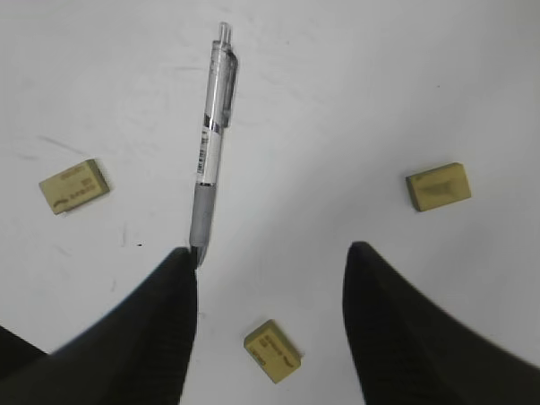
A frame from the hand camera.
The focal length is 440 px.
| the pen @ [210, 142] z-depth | 26.2 cm |
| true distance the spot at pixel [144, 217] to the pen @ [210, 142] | 6.1 cm |
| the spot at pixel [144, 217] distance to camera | 26.9 cm |
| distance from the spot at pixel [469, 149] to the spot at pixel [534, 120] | 4.2 cm |
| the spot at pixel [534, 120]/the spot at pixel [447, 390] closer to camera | The spot at pixel [447, 390] |
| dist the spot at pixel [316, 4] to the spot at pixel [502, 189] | 15.8 cm |
